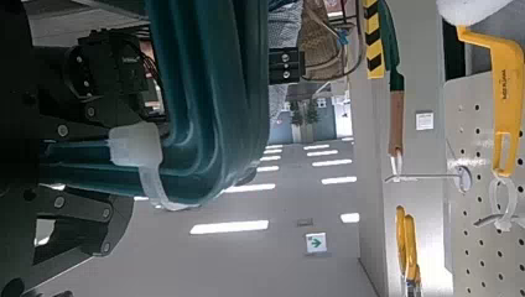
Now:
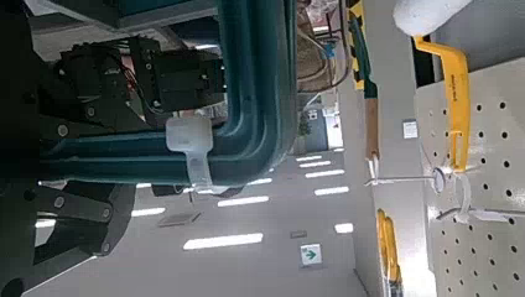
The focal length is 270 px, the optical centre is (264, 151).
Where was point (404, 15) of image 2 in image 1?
[450, 1]
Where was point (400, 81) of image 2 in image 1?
[415, 70]
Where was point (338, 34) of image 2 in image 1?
[353, 20]
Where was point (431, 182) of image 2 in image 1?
[455, 180]
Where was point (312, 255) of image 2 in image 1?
[317, 243]
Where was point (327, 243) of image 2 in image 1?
[332, 232]
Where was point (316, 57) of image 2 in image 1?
[330, 44]
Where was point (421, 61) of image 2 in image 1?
[452, 49]
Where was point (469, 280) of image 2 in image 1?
[493, 283]
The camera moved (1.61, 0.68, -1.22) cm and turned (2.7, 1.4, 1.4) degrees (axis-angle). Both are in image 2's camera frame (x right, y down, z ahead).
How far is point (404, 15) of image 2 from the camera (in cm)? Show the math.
Same point in image 1: (450, 1)
Lens distortion: small
Without the rotation = (450, 1) rotated by (-2.7, -1.4, -1.4) degrees = (433, 15)
Shift in x = 433 - 404 = 29 px
Pixels from centre = 433 - 264 = 169 px
Depth = (focal length * move right - pixels from centre * move ahead) / shift = (270 * 1.61 - 169 * (-1.22)) / 29 = (434.7 - (-206.18)) / 29 = 640.88 / 29 = 22.1 cm
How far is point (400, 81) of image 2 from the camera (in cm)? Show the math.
Same point in image 1: (415, 70)
Lens distortion: small
Without the rotation = (415, 70) rotated by (-2.7, -1.4, -1.4) degrees = (403, 81)
Shift in x = 403 - 400 = 3 px, too small to triangulate
Estimated depth: about 190.4 cm
